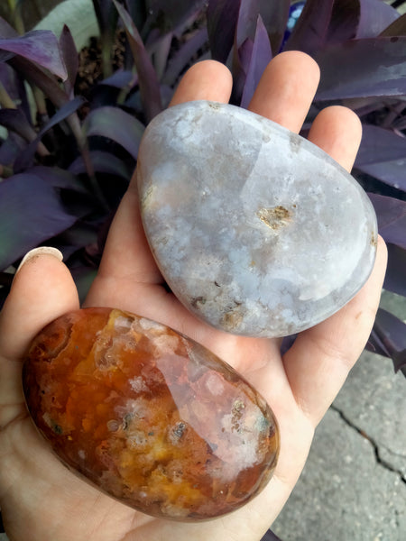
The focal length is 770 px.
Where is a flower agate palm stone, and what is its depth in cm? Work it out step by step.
Pixel: (149, 415)
Edges: (32, 344), (264, 483)
Apparent size = sqrt((264 - 32)^2 + (483 - 344)^2) = 270 px
Real size: about 7.0 cm
Distance = focal length * real size / apparent size = 770 * 7.0 / 270 = 20.0 cm
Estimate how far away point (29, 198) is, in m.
0.234
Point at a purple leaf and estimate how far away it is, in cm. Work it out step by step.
Pixel: (256, 62)
Edges: (245, 107), (260, 15)
Apparent size = sqrt((260 - 245)^2 + (107 - 15)^2) = 93 px
Real size: about 2.9 cm
Distance = focal length * real size / apparent size = 770 * 2.9 / 93 = 24.0 cm
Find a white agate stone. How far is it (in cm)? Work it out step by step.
Pixel: (251, 220)
Edges: (148, 128), (345, 303)
Apparent size = sqrt((345 - 148)^2 + (303 - 128)^2) = 264 px
Real size: about 7.2 cm
Distance = focal length * real size / apparent size = 770 * 7.2 / 264 = 21.0 cm
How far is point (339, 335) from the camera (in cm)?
22.7
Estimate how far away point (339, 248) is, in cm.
20.9
